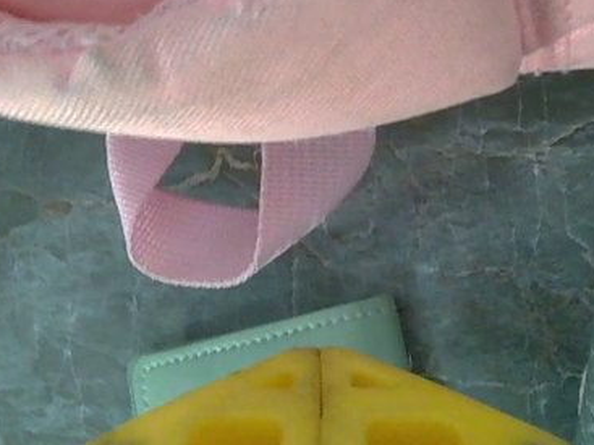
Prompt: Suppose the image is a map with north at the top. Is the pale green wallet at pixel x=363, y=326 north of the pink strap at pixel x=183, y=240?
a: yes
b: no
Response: b: no

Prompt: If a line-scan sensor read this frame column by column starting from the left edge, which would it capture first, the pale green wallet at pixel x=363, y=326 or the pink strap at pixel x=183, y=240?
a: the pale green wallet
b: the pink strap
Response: b: the pink strap

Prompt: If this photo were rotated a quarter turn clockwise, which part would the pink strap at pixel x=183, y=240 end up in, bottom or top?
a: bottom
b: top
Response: b: top

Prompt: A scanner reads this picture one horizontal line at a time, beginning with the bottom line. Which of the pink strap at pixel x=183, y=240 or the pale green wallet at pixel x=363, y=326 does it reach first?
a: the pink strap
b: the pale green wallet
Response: b: the pale green wallet

